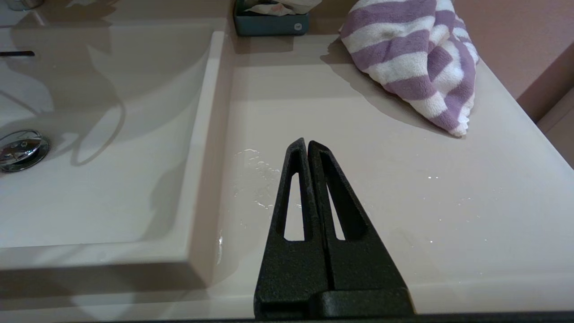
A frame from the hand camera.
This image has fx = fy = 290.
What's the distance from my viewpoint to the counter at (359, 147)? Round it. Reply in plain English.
The counter at (359, 147) has a depth from the camera of 0.32 metres.
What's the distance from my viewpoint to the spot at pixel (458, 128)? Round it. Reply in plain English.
The spot at pixel (458, 128) has a depth from the camera of 0.32 metres.
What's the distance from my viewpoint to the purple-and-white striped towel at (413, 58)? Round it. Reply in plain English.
The purple-and-white striped towel at (413, 58) has a depth from the camera of 0.32 metres.
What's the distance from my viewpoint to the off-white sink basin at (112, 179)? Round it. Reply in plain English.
The off-white sink basin at (112, 179) has a depth from the camera of 0.34 metres.
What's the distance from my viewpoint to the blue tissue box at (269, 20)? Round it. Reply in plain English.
The blue tissue box at (269, 20) has a depth from the camera of 0.42 metres.
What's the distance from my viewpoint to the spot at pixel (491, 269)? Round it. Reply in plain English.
The spot at pixel (491, 269) has a depth from the camera of 0.24 metres.
